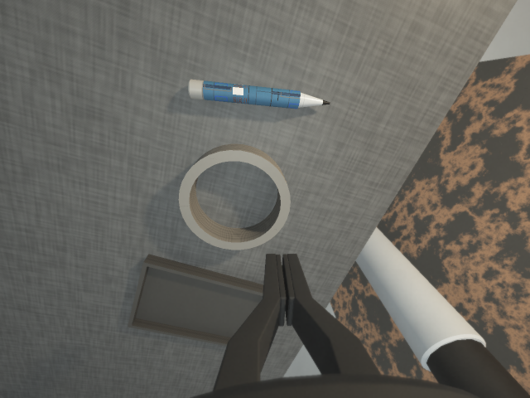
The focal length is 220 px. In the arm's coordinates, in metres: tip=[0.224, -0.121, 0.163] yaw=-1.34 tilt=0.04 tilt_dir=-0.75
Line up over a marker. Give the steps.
Marker: at (251, 94)
Going straight down, the gripper lands at: (266, 184)
Error right in the image ≈ -0.012 m
Error up in the image ≈ 0.074 m
Image right, in the arm's axes = (cos(yaw), sin(yaw)) = (cos(-1.34), sin(-1.34)) = (0.229, -0.973)
Image up, in the arm's axes = (-sin(yaw), cos(yaw)) = (0.973, 0.229)
Move = error right × image right + error up × image up = -0.012 × (0.229, -0.973) + 0.074 × (0.973, 0.229) = (0.069, 0.029) m
Goal = tip + move = (0.224, -0.121) + (0.069, 0.029) = (0.293, -0.092) m
Distance to move = √(0.069² + 0.029²) = 0.075 m
Lined up to begin with (within 0.02 m)? 0.075 ≥ 0.02, so no
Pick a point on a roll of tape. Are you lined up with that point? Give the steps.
Roll of tape: at (224, 232)
Going straight down, the gripper lands at: (266, 184)
Error right in the image ≈ -0.041 m
Error up in the image ≈ -0.045 m
Image right, in the arm's axes = (cos(yaw), sin(yaw)) = (cos(-1.34), sin(-1.34)) = (0.229, -0.973)
Image up, in the arm's axes = (-sin(yaw), cos(yaw)) = (0.973, 0.229)
Move = error right × image right + error up × image up = -0.041 × (0.229, -0.973) + (-0.045) × (0.973, 0.229) = (-0.053, 0.030) m
Goal = tip + move = (0.224, -0.121) + (-0.053, 0.030) = (0.171, -0.091) m
Distance to move = √((-0.053)² + 0.030²) = 0.061 m
Lined up (within 0.02 m)? 0.061 ≥ 0.02, so no
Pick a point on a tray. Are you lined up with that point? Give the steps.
Tray: at (191, 301)
Going straight down, the gripper lands at: (266, 184)
Error right in the image ≈ -0.087 m
Error up in the image ≈ -0.145 m
Image right, in the arm's axes = (cos(yaw), sin(yaw)) = (cos(-1.34), sin(-1.34)) = (0.229, -0.973)
Image up, in the arm's axes = (-sin(yaw), cos(yaw)) = (0.973, 0.229)
Move = error right × image right + error up × image up = -0.087 × (0.229, -0.973) + (-0.145) × (0.973, 0.229) = (-0.161, 0.051) m
Goal = tip + move = (0.224, -0.121) + (-0.161, 0.051) = (0.063, -0.070) m
Distance to move = √((-0.161)² + 0.051²) = 0.169 m
Lined up (within 0.02 m)? 0.169 ≥ 0.02, so no
